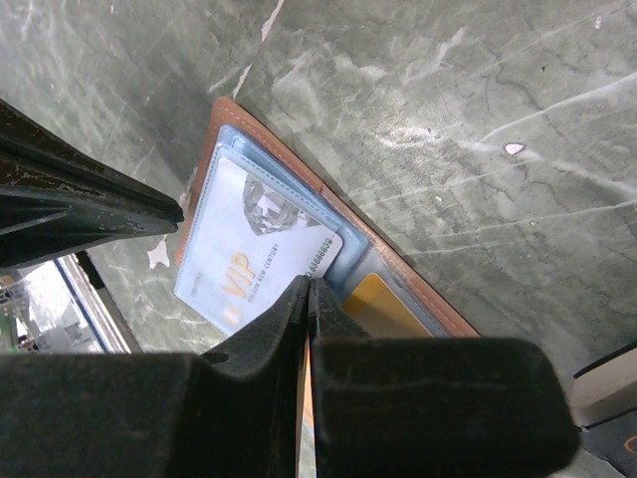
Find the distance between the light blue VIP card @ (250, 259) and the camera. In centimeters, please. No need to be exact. 16
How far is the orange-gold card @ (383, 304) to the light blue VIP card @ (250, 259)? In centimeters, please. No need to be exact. 6
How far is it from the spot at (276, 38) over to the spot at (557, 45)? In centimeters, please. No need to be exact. 9
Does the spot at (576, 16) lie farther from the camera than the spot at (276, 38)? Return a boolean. False
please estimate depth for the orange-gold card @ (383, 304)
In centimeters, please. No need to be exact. 13
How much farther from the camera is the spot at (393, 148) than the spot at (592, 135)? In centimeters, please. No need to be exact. 3
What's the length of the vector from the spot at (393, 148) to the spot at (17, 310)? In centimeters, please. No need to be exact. 91
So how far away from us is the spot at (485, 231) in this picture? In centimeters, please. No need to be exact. 11
